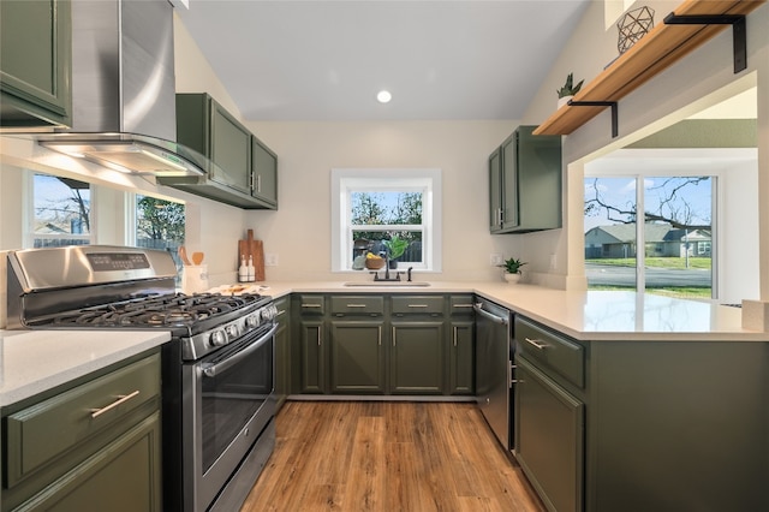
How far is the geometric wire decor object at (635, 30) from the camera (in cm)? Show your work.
Endpoints: (617, 44), (654, 11)
Actual span ≈ 24.4 cm
Span in pixels = √((654 - 617)² + (44 - 11)²) = 50 px
Focal length ≈ 350 px
Depth = focal length × actual span / span in pixels = 350 × 24.4 / 50 = 170.8 cm
